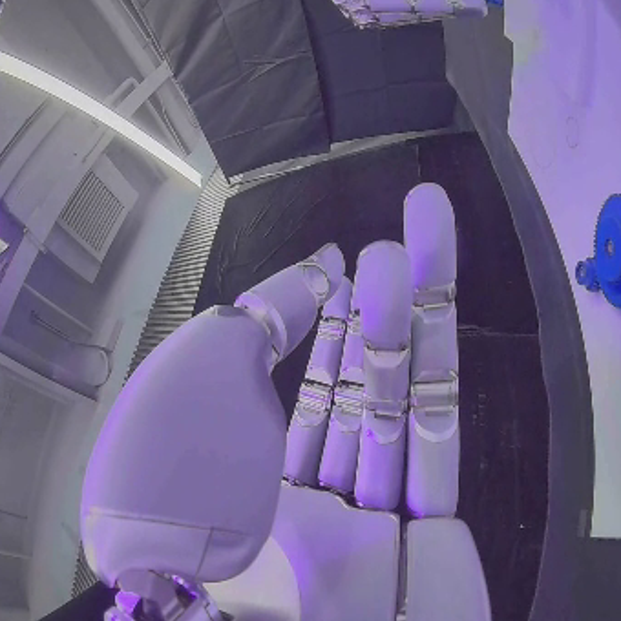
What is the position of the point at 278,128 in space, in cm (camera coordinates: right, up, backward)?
(-13.5, 72.5, -112.1)

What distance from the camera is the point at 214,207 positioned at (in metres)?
1.398

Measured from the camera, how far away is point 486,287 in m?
0.695

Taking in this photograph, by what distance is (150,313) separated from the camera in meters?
1.179

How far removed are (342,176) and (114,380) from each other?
1449 mm

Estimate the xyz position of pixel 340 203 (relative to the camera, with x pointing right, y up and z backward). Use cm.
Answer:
(13.1, 35.7, -101.8)

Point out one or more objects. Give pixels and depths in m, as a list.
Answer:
- ceiling light strip (83,103): 0.766 m

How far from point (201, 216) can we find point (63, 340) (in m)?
1.141

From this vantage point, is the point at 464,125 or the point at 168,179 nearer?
the point at 464,125

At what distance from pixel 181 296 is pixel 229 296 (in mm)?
322

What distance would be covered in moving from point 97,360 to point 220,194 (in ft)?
3.700

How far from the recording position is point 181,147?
2.056 m

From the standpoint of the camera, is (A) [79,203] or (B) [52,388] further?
(A) [79,203]

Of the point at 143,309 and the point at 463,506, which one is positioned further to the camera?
the point at 143,309

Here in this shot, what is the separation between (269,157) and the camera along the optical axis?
1.262 meters

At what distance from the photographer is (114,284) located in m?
1.402

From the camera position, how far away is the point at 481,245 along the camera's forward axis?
29.43 inches

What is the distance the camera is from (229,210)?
1311mm
